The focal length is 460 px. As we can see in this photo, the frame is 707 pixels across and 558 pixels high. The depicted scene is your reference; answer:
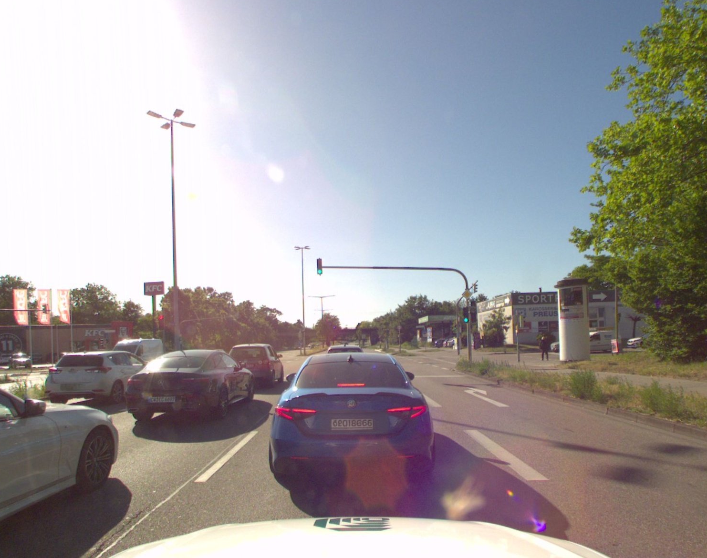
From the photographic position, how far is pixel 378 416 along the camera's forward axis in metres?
4.54

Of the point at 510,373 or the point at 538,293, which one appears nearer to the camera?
the point at 510,373

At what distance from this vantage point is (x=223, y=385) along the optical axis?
967 centimetres

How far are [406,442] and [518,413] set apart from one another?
6.17 m

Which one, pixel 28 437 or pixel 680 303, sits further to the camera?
pixel 680 303

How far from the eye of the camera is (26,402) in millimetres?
3865

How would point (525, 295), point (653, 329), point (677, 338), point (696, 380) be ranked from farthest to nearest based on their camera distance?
point (525, 295)
point (653, 329)
point (677, 338)
point (696, 380)

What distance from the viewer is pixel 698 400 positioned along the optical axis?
897 cm

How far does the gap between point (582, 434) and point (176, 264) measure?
77.3 feet

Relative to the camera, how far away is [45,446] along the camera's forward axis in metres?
3.91

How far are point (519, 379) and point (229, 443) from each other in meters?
11.3

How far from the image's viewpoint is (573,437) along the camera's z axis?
7.19 m

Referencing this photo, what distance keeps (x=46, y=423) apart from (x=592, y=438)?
24.1 feet

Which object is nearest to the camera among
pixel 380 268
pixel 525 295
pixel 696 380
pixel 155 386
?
pixel 155 386

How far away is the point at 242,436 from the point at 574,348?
19.3 meters

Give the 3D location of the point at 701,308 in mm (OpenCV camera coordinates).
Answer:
(10270, 899, 13899)

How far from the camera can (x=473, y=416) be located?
922 cm

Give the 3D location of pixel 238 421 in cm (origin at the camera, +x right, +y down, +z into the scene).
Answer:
(-229, 280, 886)

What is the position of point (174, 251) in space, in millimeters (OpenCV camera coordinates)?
(-10102, -1429, 26317)

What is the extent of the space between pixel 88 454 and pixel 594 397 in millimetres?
10231

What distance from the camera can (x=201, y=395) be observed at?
854 centimetres

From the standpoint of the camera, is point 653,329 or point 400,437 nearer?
point 400,437

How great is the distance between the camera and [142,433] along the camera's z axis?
7.85 metres
